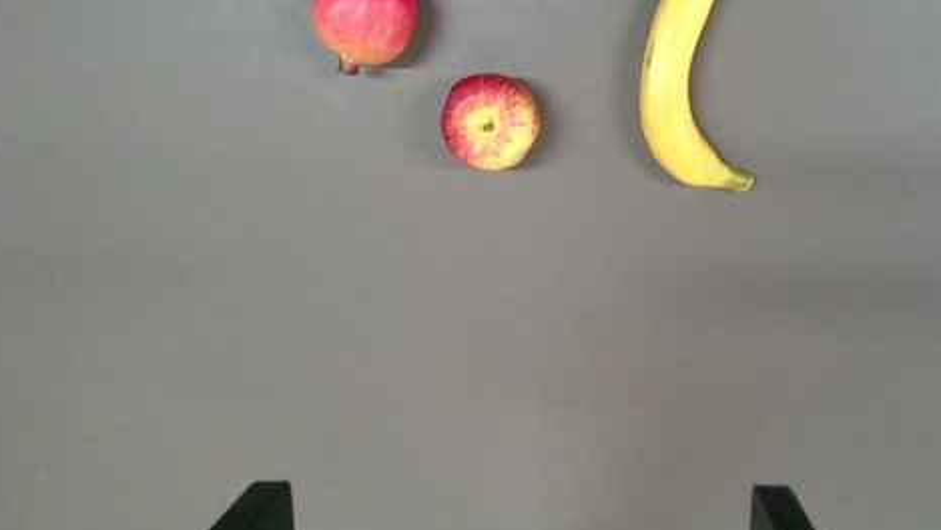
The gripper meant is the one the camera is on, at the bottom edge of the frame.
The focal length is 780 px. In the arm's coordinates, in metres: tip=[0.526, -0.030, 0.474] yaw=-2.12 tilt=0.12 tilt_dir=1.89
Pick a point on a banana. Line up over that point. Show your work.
Banana: at (681, 151)
Where the gripper would land: (602, 203)
Offset right in the picture: about 0.060 m
Offset up in the picture: about 0.045 m
Picture right, in the arm's axes = (cos(yaw), sin(yaw)) = (cos(-2.12), sin(-2.12)) = (-0.522, -0.853)
Picture up, in the arm's axes = (-sin(yaw), cos(yaw)) = (0.853, -0.522)
Move = offset right * picture right + offset up * picture up = 0.060 * (-0.522, -0.853) + 0.045 * (0.853, -0.522) = (0.007, -0.075) m
Goal = tip + move = (0.526, -0.030) + (0.007, -0.075) = (0.533, -0.105) m
Distance to move = sqrt(0.007^2 + (-0.075)^2) = 0.075 m
Lined up to begin with (within 0.02 m)? 0.075 >= 0.02, so no
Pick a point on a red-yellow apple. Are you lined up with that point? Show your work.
Red-yellow apple: at (490, 121)
Where the gripper would land: (602, 203)
Offset right in the picture: about -0.079 m
Offset up in the picture: about 0.070 m
Picture right, in the arm's axes = (cos(yaw), sin(yaw)) = (cos(-2.12), sin(-2.12)) = (-0.522, -0.853)
Picture up, in the arm's axes = (-sin(yaw), cos(yaw)) = (0.853, -0.522)
Move = offset right * picture right + offset up * picture up = -0.079 * (-0.522, -0.853) + 0.070 * (0.853, -0.522) = (0.101, 0.031) m
Goal = tip + move = (0.526, -0.030) + (0.101, 0.031) = (0.627, 0.001) m
Distance to move = sqrt(0.101^2 + 0.031^2) = 0.106 m
Lined up (within 0.02 m)? 0.106 >= 0.02, so no
